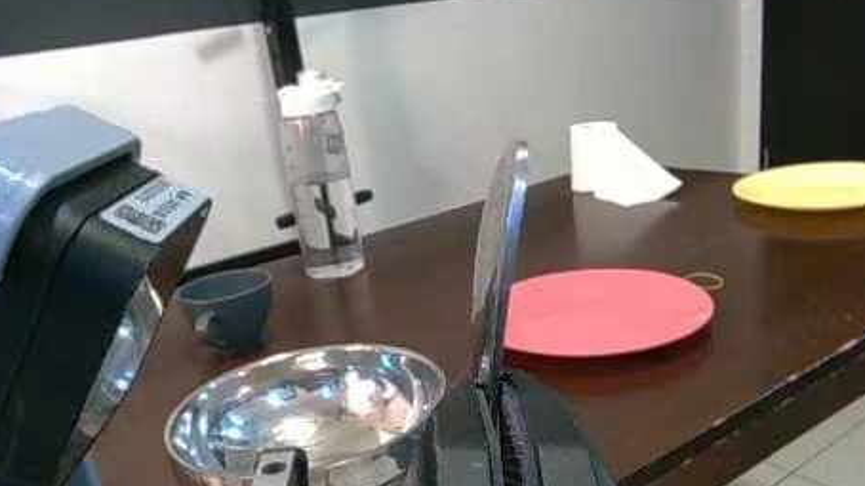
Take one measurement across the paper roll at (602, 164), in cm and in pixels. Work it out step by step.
True span ≈ 11.7 cm
Edge pixels: (570, 164), (660, 164)
Span in pixels = 660 - 570 = 90 px
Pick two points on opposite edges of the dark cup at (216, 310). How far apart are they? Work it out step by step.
True span ≈ 7.9 cm
Edge pixels: (183, 310), (271, 310)
Span in pixels = 271 - 183 = 88 px
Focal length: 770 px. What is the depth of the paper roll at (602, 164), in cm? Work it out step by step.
Distance from the camera = focal length · true span / span in pixels = 770 · 11.7 / 90 = 100.1 cm
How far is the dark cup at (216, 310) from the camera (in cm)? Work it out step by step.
Distance from the camera = focal length · true span / span in pixels = 770 · 7.9 / 88 = 69.1 cm
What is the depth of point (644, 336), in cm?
60.6
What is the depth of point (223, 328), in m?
0.692
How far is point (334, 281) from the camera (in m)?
0.876
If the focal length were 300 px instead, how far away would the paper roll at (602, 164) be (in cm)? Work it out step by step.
Distance from the camera = focal length · true span / span in pixels = 300 · 11.7 / 90 = 39.0 cm
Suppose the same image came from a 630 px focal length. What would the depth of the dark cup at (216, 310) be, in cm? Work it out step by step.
Distance from the camera = focal length · true span / span in pixels = 630 · 7.9 / 88 = 56.6 cm
